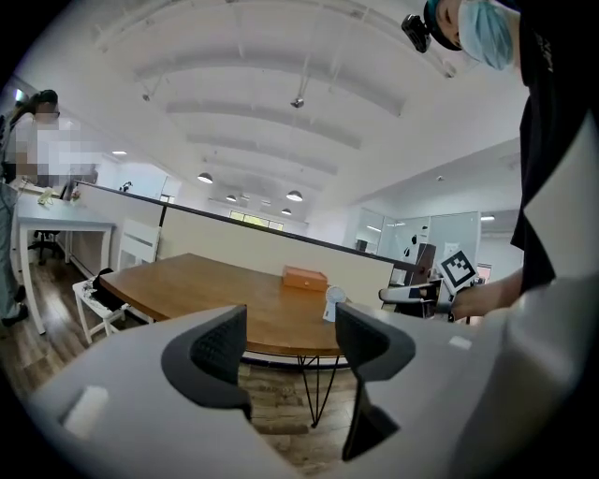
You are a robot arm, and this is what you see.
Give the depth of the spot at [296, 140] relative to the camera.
135.6 inches.
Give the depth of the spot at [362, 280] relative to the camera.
39.3 inches.
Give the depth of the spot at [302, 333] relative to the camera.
14.2 inches.
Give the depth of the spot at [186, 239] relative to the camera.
30.7 inches.
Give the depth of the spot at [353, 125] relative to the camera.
103.4 inches.
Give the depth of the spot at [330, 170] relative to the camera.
173.7 inches.
